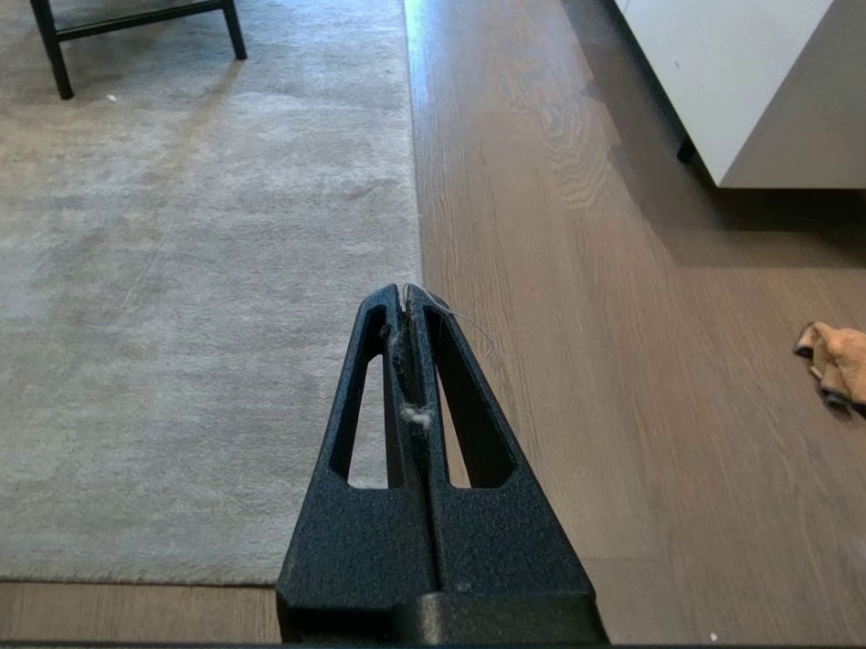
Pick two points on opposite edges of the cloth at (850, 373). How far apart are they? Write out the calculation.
Actual size ≈ 11.4 cm
Edge pixels: (846, 409), (857, 329)
Size in the image = √((857 − 846)² + (409 − 329)²) = 81 px
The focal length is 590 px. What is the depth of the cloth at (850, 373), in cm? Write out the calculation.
Depth = focal length × actual size ÷ size in the image = 590 × 11.4 ÷ 81 = 83.0 cm
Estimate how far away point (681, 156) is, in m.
1.168
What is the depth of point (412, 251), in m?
1.008
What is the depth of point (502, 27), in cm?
148.1
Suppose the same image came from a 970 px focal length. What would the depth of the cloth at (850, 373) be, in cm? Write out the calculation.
Depth = focal length × actual size ÷ size in the image = 970 × 11.4 ÷ 81 = 136.5 cm
